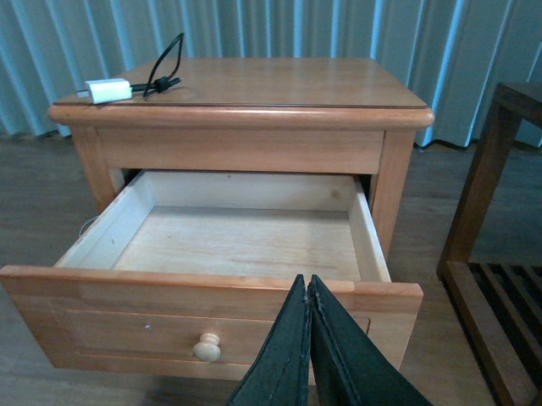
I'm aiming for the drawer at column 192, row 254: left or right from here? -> left
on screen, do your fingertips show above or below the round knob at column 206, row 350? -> above
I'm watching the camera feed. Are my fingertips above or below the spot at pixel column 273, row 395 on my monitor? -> above
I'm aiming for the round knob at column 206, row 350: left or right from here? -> left
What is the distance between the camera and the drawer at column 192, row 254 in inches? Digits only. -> 18.8
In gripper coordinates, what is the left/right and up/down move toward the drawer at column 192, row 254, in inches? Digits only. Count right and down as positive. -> -4.8, 9.0
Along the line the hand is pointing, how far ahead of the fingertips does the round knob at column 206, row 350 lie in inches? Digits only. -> 4.8
